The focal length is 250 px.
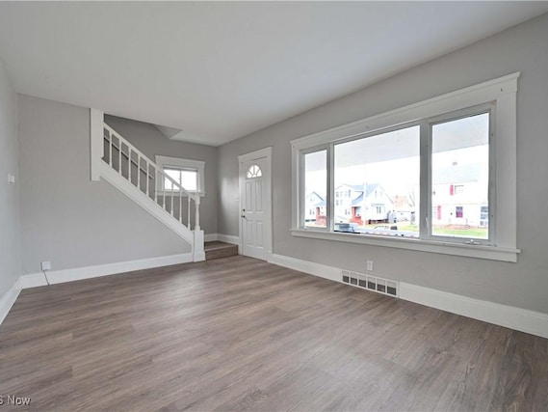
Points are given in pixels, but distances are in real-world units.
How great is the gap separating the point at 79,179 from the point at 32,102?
1206 millimetres

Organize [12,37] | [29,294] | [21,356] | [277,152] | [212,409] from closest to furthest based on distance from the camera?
[212,409], [21,356], [12,37], [29,294], [277,152]

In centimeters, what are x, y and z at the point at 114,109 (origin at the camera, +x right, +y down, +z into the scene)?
(-264, -160, 429)

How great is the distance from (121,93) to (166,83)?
2.56 ft

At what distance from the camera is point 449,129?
2.68m

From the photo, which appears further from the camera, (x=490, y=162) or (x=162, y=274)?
(x=162, y=274)

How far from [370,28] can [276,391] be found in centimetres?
298

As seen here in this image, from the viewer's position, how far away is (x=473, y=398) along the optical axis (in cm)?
145

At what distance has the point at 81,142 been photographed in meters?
4.17

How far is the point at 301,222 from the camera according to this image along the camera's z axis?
4473 mm

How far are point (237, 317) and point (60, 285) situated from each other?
305 cm

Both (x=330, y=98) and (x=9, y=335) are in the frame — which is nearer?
(x=9, y=335)

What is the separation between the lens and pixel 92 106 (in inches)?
163

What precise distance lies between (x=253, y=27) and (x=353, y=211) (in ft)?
8.58

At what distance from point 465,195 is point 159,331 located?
331 cm

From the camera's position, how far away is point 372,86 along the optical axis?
3.31 meters

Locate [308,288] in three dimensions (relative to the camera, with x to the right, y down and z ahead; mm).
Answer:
(490, 1151, 3455)

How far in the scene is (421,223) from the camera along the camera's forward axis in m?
2.86

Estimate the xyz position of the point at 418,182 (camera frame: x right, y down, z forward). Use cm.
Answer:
(173, -27, 291)

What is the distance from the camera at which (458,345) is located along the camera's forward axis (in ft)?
6.51

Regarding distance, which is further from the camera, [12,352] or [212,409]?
[12,352]

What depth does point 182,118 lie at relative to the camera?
4685mm

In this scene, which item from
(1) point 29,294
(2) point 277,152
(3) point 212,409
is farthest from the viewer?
(2) point 277,152
